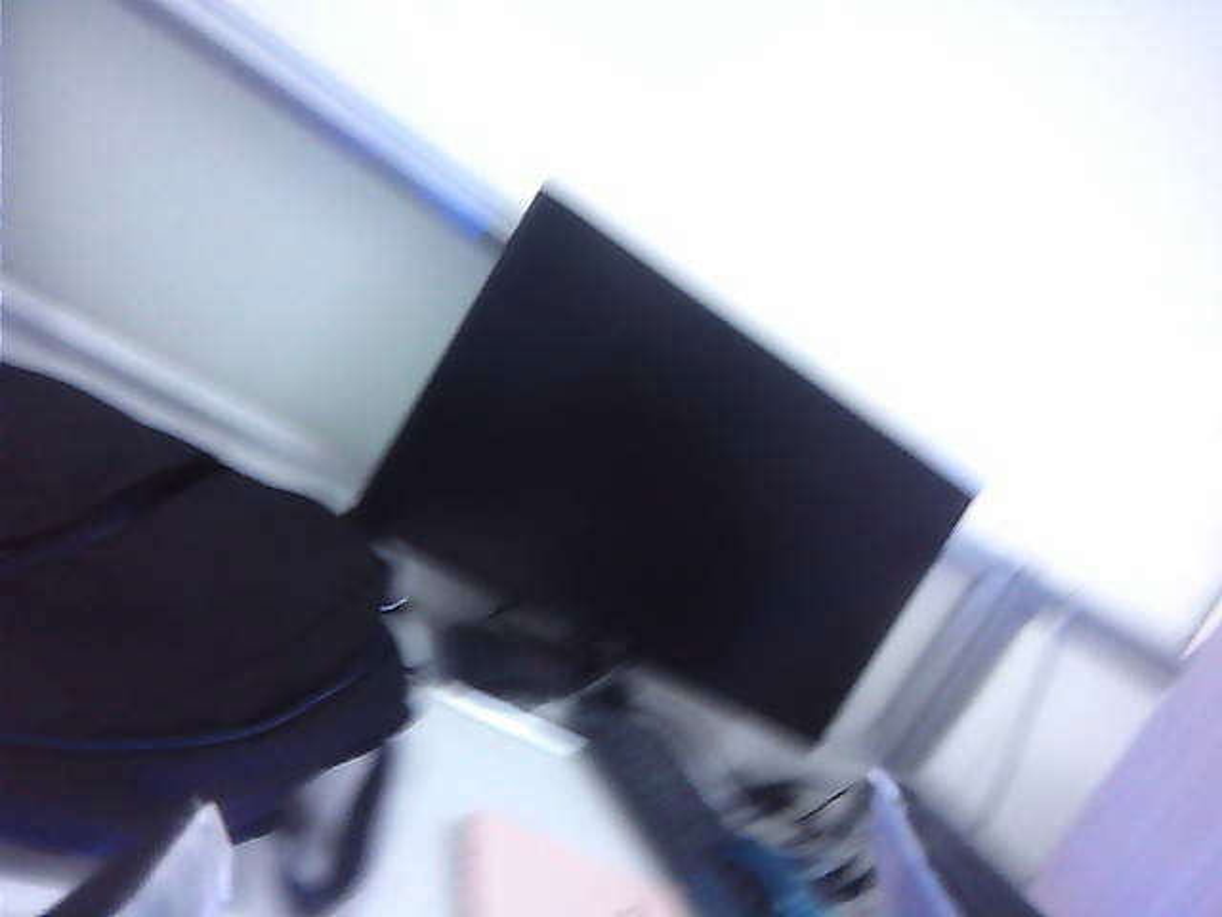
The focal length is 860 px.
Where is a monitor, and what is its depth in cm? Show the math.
Pixel: (648, 478)
Opposite edges: (586, 631), (757, 342)
Apparent size = √((757 − 586)² + (631 − 342)²) = 336 px
Physical size ≈ 30.8 cm
Distance = focal length × physical size ÷ apparent size = 860 × 30.8 ÷ 336 = 78.8 cm
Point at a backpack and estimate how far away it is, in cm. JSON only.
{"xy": [172, 650], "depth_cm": 41.9}
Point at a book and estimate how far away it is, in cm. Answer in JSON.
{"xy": [545, 872], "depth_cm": 53.1}
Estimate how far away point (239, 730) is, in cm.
38.0
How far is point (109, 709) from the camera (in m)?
0.363
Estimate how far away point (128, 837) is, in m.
0.333
